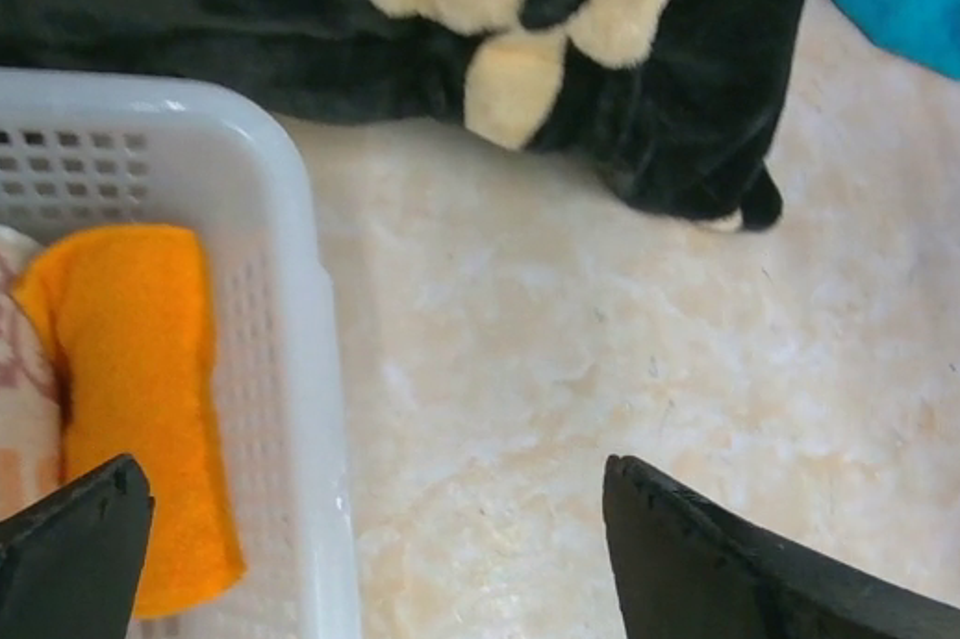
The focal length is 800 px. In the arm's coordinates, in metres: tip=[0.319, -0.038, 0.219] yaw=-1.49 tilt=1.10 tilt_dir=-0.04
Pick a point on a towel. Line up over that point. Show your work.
Towel: at (113, 289)
Going straight down, the gripper lands at: (303, 505)
Offset right in the picture ≈ -0.062 m
Offset up in the picture ≈ 0.073 m
Picture right, in the arm's axes = (cos(yaw), sin(yaw)) = (cos(-1.49), sin(-1.49)) = (0.081, -0.997)
Picture up, in the arm's axes = (-sin(yaw), cos(yaw)) = (0.997, 0.081)
Move = offset right × picture right + offset up × picture up = -0.062 × (0.081, -0.997) + 0.073 × (0.997, 0.081) = (0.068, 0.068) m
New position = tip + move = (0.319, -0.038) + (0.068, 0.068) = (0.387, 0.030) m
Length of the move = √(0.068² + 0.068²) = 0.096 m
Lined up before moving (within 0.02 m)? 0.096 ≥ 0.02, so no
